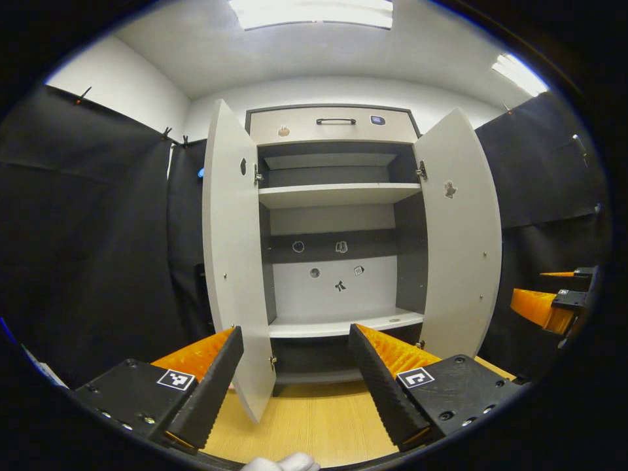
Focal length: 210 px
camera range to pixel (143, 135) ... 65.7cm
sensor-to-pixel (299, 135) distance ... 47.5cm
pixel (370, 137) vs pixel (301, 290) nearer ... pixel (370, 137)
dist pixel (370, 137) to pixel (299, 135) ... 18.5cm
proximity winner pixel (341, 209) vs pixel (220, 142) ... pixel (220, 142)
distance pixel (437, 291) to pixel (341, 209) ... 44.4cm
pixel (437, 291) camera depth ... 42.4cm
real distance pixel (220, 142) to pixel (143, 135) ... 89.0cm
